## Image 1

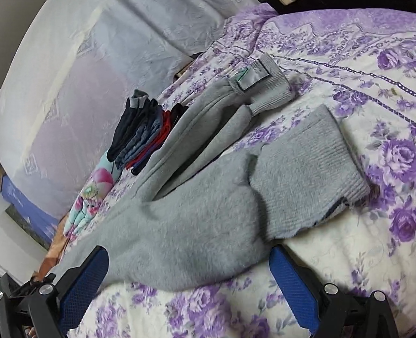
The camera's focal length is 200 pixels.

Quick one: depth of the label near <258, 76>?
Roughly 23.2 cm.
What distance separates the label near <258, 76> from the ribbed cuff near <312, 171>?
Around 17.8 cm, point to point.
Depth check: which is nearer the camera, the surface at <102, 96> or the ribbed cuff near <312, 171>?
The ribbed cuff near <312, 171> sits closer.
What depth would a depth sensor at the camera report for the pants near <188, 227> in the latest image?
Maybe 13.8 cm.
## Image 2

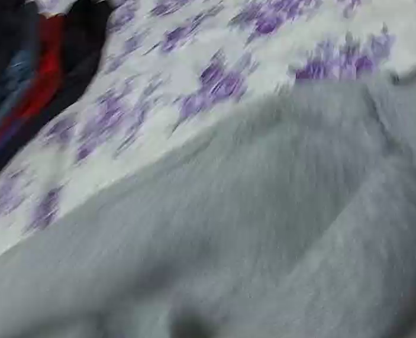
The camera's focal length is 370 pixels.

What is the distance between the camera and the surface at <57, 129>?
About 32.9 cm.
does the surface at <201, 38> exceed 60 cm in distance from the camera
nope
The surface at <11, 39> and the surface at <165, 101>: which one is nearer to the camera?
The surface at <165, 101> is closest.
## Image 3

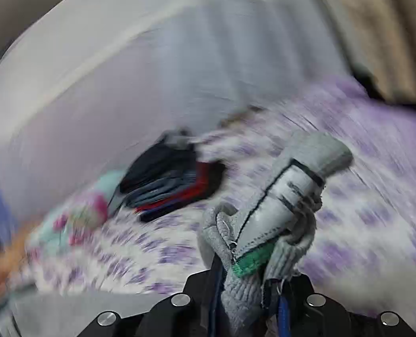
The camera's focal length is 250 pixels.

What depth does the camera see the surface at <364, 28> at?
Somewhere near 45.4 cm.
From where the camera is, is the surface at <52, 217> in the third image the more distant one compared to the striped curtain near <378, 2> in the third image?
yep
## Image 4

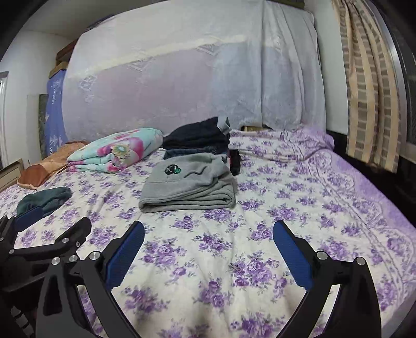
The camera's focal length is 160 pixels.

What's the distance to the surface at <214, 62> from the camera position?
Somewhere near 73.7 cm.
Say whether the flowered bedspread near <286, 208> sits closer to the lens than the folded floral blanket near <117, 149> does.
yep
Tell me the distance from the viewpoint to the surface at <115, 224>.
It's 30.9 cm away.
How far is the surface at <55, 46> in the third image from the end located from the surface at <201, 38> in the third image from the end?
Roughly 21.4 cm.
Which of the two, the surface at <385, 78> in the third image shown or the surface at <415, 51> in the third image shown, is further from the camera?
The surface at <385, 78> in the third image shown is farther.
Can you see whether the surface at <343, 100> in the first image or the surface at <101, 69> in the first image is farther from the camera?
I'd go with the surface at <101, 69> in the first image.
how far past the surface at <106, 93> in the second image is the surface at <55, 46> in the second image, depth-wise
Around 8.1 cm, I think.
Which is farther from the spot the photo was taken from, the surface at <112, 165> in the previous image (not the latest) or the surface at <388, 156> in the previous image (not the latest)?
The more distant is the surface at <112, 165> in the previous image (not the latest).
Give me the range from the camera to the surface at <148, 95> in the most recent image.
83.5 cm or so.
